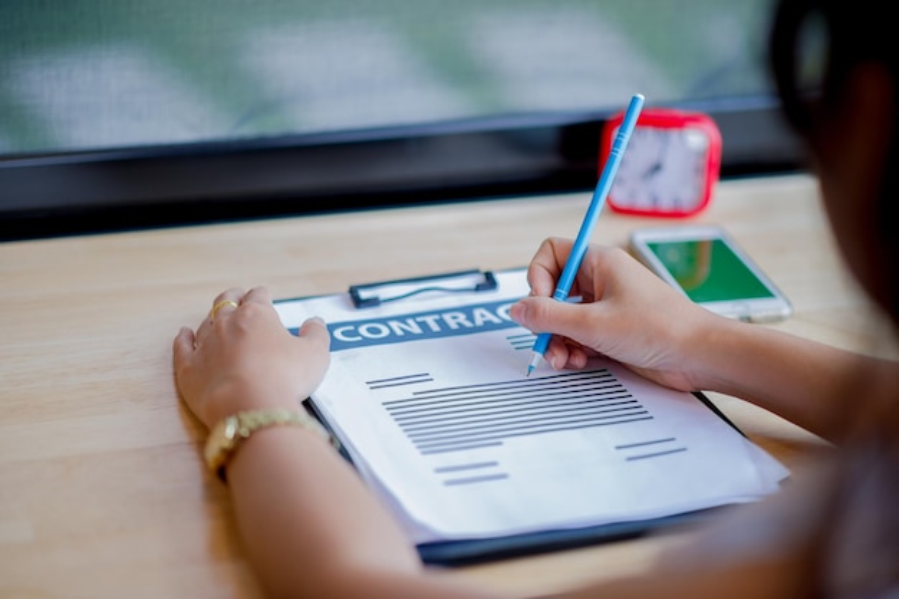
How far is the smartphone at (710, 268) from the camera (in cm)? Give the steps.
Edge pixels: (655, 228), (780, 321)
Physical size across the view ≈ 13.8 cm
Apparent size = √((780 − 655)² + (321 − 228)²) = 156 px
Focal length ≈ 1170 px
Distance = focal length × physical size ÷ apparent size = 1170 × 13.8 ÷ 156 = 103.5 cm
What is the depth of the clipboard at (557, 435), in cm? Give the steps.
Edge pixels: (276, 304), (784, 477)
Physical size across the view ≈ 32.2 cm
Apparent size = √((784 − 276)² + (477 − 304)²) = 537 px
Distance = focal length × physical size ÷ apparent size = 1170 × 32.2 ÷ 537 = 70.2 cm
